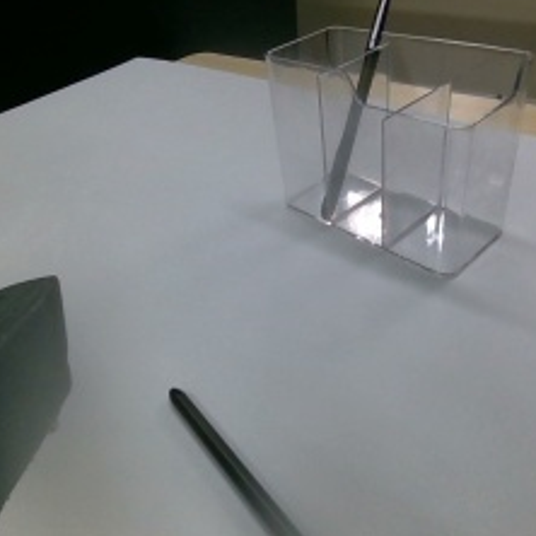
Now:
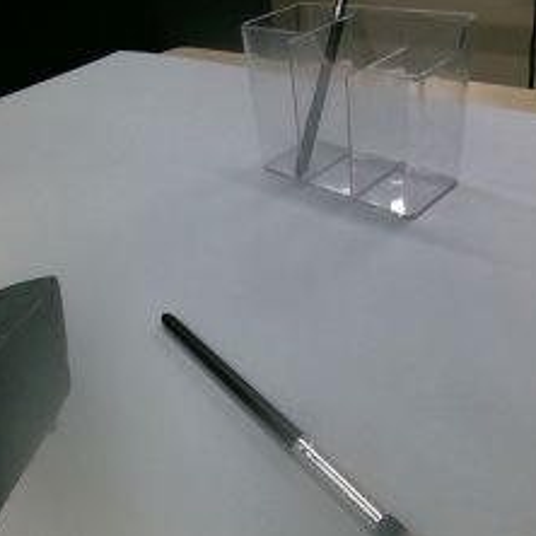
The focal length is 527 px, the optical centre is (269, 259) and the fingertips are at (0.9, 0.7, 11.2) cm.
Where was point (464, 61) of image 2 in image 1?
[517, 109]
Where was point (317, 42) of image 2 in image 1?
[348, 76]
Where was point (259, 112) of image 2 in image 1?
[282, 145]
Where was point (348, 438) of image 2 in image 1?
out of view
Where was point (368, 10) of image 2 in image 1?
[407, 38]
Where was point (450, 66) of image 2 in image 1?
[502, 114]
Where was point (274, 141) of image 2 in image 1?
[298, 175]
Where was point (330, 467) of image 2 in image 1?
out of view
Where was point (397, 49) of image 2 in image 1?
[440, 86]
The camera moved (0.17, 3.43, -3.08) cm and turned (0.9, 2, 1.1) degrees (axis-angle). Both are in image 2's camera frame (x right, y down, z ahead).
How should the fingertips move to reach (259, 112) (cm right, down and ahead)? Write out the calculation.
In image 1: (282, 145)
Lens distortion: small
Corrected for the turn = (282, 145) rotated by (-0.9, -2, -1.1) degrees = (261, 154)
Disparity in y = 154 - 112 = 42 px
Pixels from centre = 154 - 259 = -105 px
Depth = (focal length × move down - pixels from centre × move ahead) / disparity = (527 × 3.43 - (-105) × (-3.08)) / 42 = (1807.61 - 323.4) / 42 = 1484.21 / 42 = 35.3 cm
Right of the camera = (x - centre x) × depth / focal length = (259 - 269) × 35.3 / 527 = -0.7 cm
Down from the camera = (y - centre y) × depth / focal length = (112 - 259) × 35.3 / 527 = -9.8 cm
Offset = (right, down, depth) - fingertips = (-0.7, -9.8, 35.3) - (0.9, 0.7, 11.2) = (-1.6, -10.5, 24.1) cm
Between the fingers? no
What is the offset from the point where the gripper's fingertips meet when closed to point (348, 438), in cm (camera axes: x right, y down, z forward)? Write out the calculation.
In image 1: out of view, so can't triangulate
Depth by eye ≈ 19.8 cm
Right of the camera = (x - centre x) × depth / focal length = (348 - 269) × 19.8 / 527 = 3.0 cm
Down from the camera = (y - centre y) × depth / focal length = (438 - 259) × 19.8 / 527 = 6.7 cm
Offset = (right, down, depth) - fingertips = (3.0, 6.7, 19.8) - (0.9, 0.7, 11.2) = (2.1, 6.0, 8.6) cm
Between the fingers? no
